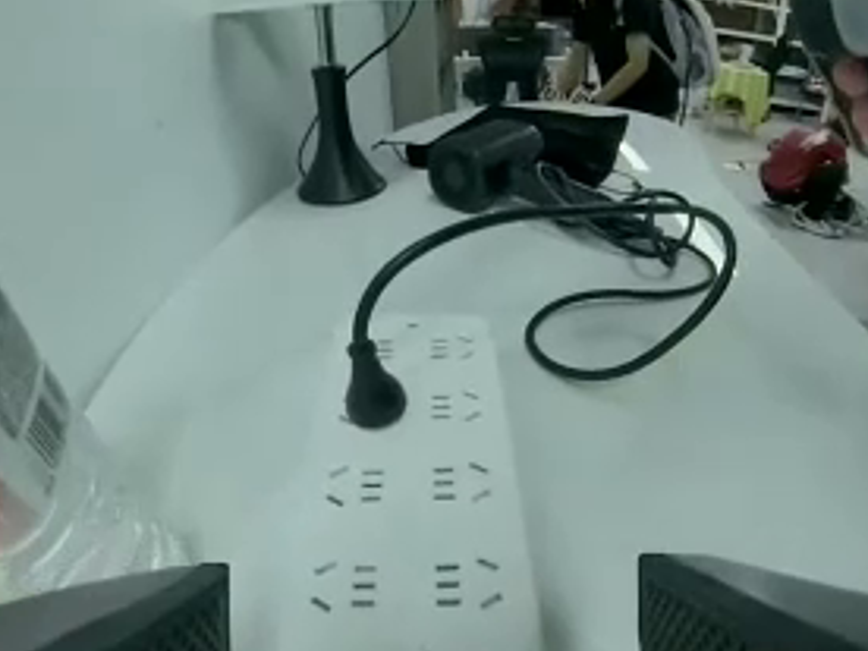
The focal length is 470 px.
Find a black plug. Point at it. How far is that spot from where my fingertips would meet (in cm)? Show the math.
Where the fingertips would meet: at (476, 561), depth ≈ 11.0 cm
Black plug: at (375, 397), depth ≈ 20.6 cm
Ahead = object depth - fingertip depth = 20.6 - 11.0 = 9.6 cm
Right of the fingertips ≈ -3.8 cm
Down from the fingertips ≈ -3.0 cm
Distance = √(ahead² + right² + down²) = √(9.6² + (-3.8)² + (-3.0)²) = 10.8 cm
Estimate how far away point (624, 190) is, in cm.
50.4
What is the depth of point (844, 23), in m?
0.079
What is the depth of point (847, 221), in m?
2.359
